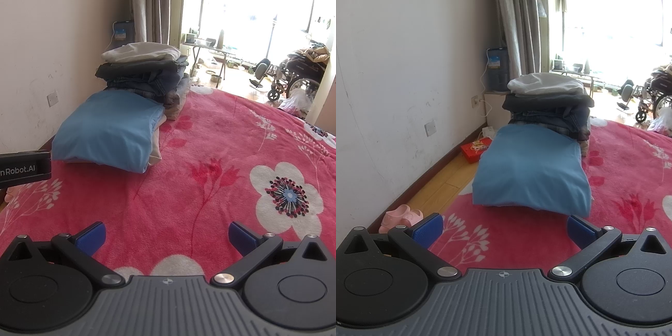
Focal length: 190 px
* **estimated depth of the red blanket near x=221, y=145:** 44 centimetres
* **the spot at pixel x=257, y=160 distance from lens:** 41 centimetres
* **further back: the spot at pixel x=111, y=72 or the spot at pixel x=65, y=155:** the spot at pixel x=111, y=72
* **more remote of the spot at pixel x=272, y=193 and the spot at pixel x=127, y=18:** the spot at pixel x=127, y=18
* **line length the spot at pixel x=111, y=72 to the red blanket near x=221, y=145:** 33 centimetres
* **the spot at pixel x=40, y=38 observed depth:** 67 centimetres
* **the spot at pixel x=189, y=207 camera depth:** 31 centimetres
